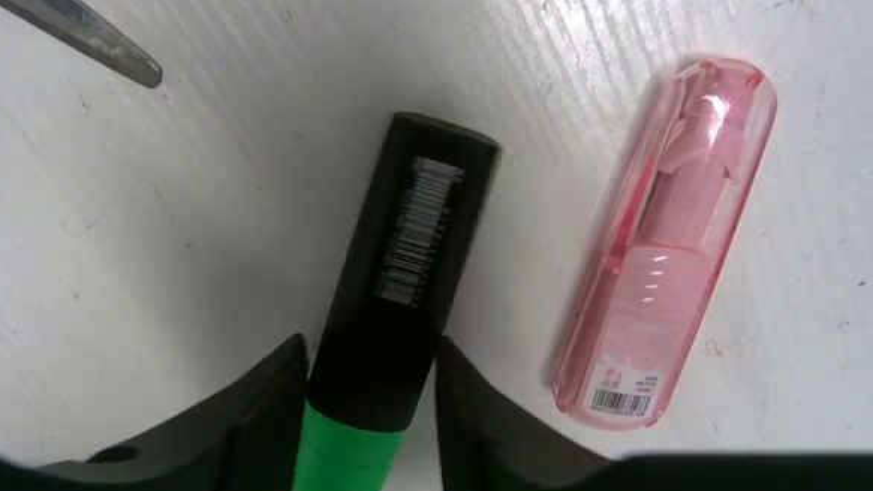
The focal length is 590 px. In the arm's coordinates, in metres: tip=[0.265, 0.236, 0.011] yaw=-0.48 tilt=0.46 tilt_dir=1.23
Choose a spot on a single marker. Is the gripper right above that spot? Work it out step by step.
Single marker: pixel (394, 291)
Going straight down, the gripper lands at: (369, 347)
Gap right in the image: about 0.006 m
Gap up in the image: about 0.022 m
Image right, in the arm's axes = (cos(yaw), sin(yaw)) = (cos(-0.48), sin(-0.48)) = (0.887, -0.462)
Image up, in the arm's axes = (-sin(yaw), cos(yaw)) = (0.462, 0.887)
Move = gap right * image right + gap up * image up = 0.006 * (0.887, -0.462) + 0.022 * (0.462, 0.887) = (0.015, 0.017) m
Target = tip + move = (0.265, 0.236) + (0.015, 0.017) = (0.280, 0.253) m
Distance to move = sqrt(0.015^2 + 0.017^2) = 0.023 m
Lined up (within 0.02 m)? 0.023 >= 0.02, so no
